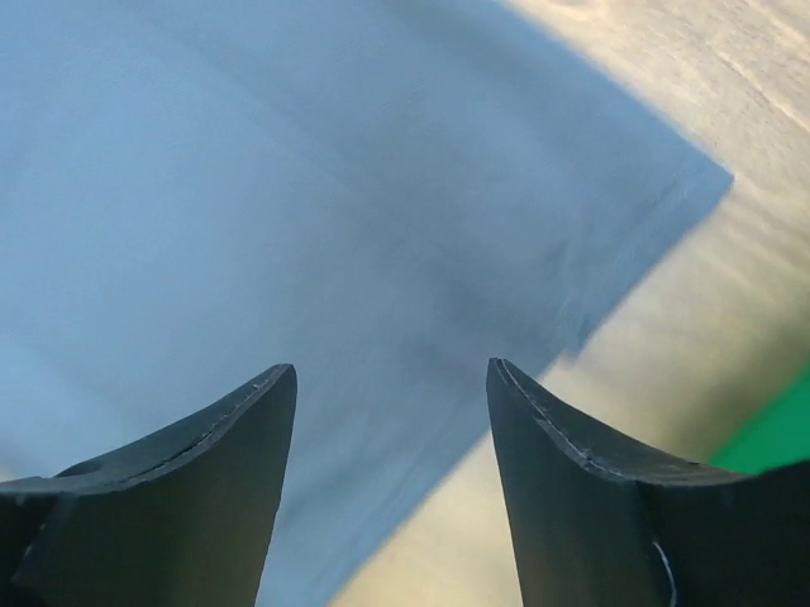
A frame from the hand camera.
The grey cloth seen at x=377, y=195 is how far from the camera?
8.6 inches
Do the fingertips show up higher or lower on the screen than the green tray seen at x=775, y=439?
higher
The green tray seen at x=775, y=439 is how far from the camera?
8.0 inches
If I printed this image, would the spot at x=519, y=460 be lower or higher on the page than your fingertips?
lower
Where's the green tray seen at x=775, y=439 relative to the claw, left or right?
right
